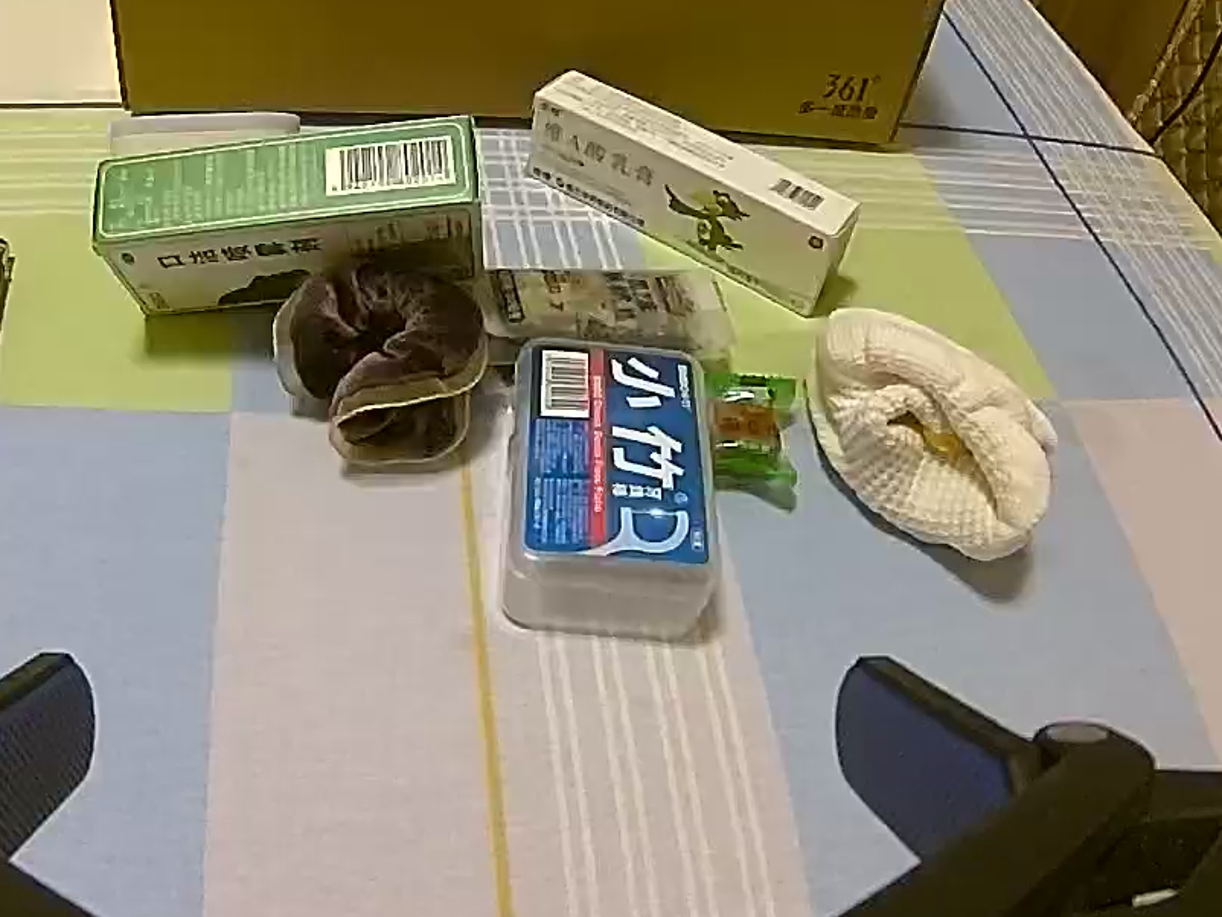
Q1. Jaw opening for the white toothpaste box near column 652, row 168? No need to be exact. Tell me briefly.
A1. Just about 0.04 m.

Q2. Before I go further, how long is the green box near column 221, row 223? No need to be exact. Tell me briefly.
A2. Best guess, 0.11 m.

